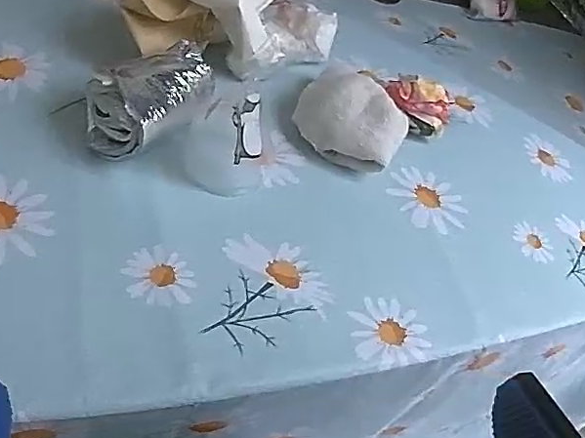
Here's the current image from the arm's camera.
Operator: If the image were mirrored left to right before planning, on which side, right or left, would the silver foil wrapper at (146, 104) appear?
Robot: Right
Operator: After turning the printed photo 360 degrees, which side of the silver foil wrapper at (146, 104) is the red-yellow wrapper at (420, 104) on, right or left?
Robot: Right
